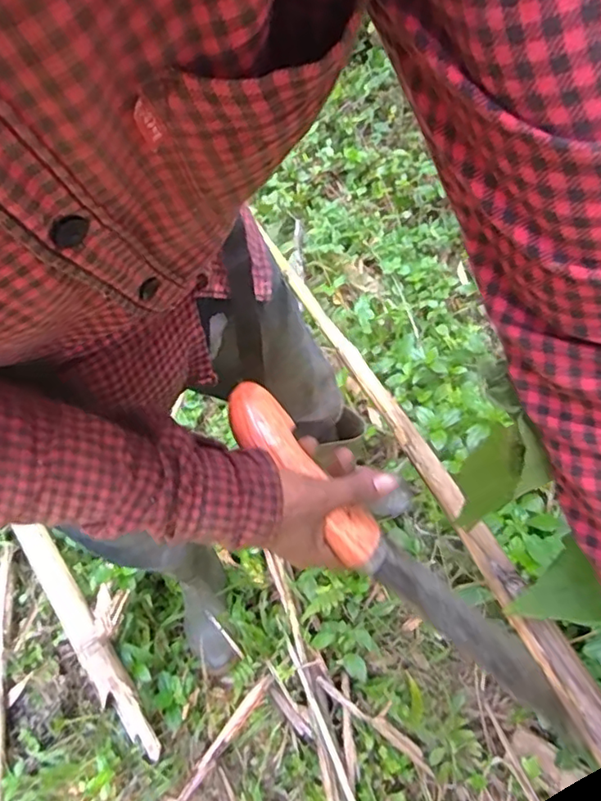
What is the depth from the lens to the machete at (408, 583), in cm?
43.0
